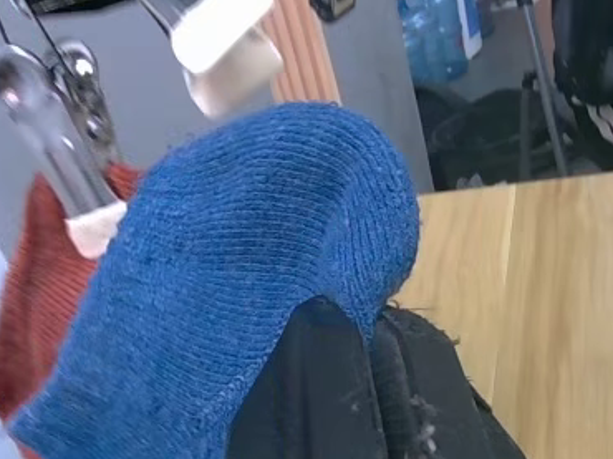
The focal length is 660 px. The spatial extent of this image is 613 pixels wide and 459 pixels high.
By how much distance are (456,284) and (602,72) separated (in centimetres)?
57.0

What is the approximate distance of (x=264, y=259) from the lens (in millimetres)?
106

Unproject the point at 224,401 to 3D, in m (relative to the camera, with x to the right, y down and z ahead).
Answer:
(-0.014, 0.029, 0.107)

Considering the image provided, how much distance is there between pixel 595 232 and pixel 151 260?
467mm

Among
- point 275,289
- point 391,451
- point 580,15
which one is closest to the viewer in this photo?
point 391,451

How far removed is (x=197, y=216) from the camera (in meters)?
0.112

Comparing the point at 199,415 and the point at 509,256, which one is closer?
the point at 199,415

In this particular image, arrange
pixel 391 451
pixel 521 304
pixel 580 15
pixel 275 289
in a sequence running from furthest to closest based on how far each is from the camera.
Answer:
pixel 580 15, pixel 521 304, pixel 275 289, pixel 391 451

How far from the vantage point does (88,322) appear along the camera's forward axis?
122 mm

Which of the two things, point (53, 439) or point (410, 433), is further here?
point (53, 439)

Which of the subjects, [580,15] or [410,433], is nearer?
[410,433]

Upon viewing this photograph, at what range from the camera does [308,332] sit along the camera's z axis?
8.4cm

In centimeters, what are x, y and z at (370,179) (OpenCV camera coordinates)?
(1.0, -0.8, 10.4)

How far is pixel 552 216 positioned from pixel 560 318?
0.126 metres

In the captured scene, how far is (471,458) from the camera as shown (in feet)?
0.214

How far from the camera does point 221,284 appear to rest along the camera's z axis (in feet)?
0.359

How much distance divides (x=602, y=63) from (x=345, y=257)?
96.4 cm

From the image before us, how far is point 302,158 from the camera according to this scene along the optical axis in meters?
0.107

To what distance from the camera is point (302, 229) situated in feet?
0.343

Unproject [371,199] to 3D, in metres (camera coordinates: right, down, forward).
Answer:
(0.010, -0.004, 0.103)

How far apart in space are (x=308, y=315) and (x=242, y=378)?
0.075ft

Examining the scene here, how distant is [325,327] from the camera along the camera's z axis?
0.086m

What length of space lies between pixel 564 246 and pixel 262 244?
1.493ft
